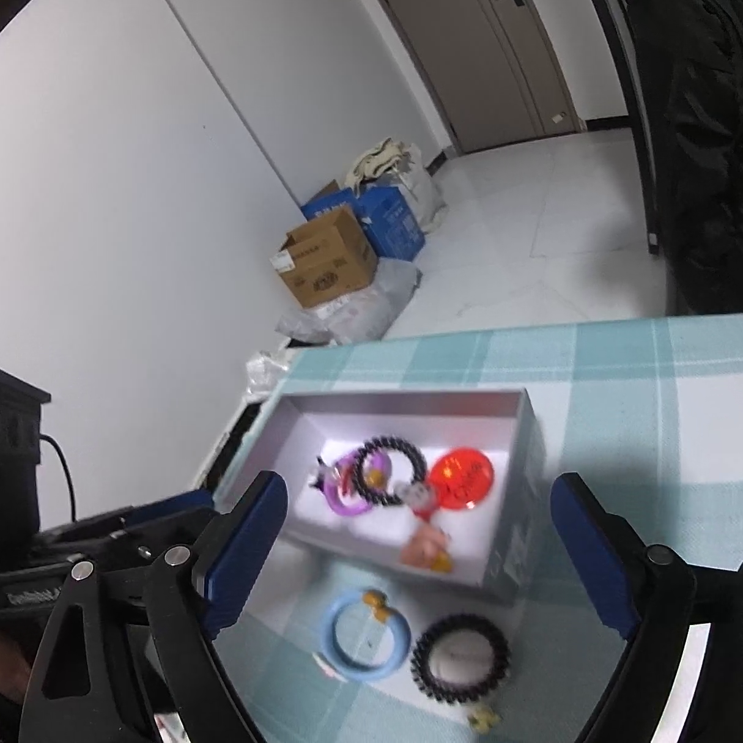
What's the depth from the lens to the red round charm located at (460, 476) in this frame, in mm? 223 millimeters
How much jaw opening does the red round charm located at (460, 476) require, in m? 0.037 meters
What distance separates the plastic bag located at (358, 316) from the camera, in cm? 106.0 centimeters
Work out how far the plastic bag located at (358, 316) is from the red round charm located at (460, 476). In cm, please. 89.0 centimeters
